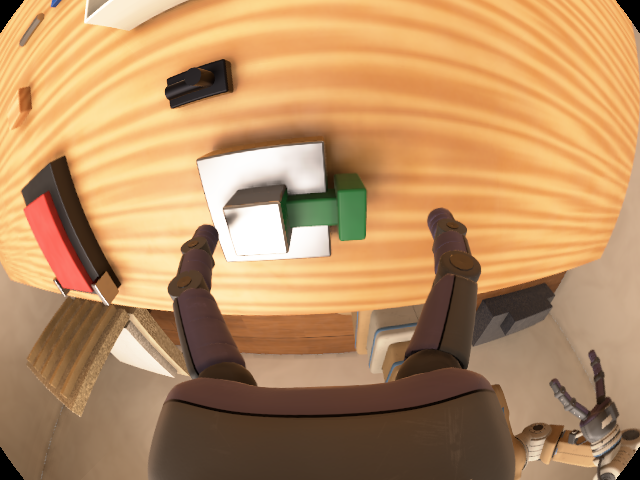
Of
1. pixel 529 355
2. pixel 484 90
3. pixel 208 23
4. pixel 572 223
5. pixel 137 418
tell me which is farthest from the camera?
pixel 529 355

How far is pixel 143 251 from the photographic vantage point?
0.212 metres

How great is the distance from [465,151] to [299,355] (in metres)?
1.840

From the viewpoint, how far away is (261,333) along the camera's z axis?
1.521 metres

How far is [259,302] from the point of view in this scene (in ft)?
0.823

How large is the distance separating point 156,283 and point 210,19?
0.954 ft

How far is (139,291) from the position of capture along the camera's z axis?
25.0 centimetres

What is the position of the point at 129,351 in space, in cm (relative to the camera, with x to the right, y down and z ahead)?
(-102.7, 60.1, 83.0)

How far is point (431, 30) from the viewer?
4.17 inches

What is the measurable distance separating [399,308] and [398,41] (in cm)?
65.8

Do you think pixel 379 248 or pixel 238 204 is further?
pixel 379 248

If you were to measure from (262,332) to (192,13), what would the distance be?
1676 millimetres

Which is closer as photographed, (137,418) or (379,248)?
(379,248)

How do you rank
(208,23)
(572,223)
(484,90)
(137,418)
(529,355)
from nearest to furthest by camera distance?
(208,23) → (484,90) → (572,223) → (137,418) → (529,355)

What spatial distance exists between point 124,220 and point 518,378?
7.711 ft

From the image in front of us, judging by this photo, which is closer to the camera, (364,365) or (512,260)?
(512,260)

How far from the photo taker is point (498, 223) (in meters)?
0.196

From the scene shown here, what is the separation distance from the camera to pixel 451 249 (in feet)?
0.299

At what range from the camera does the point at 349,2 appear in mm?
99

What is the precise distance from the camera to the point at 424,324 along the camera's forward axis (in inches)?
2.51

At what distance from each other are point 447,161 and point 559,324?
2835 mm

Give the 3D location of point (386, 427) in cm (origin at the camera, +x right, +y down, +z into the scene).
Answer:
(1.1, 3.1, 2.8)

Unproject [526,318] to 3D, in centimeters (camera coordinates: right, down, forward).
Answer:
(154.5, 58.7, 115.1)
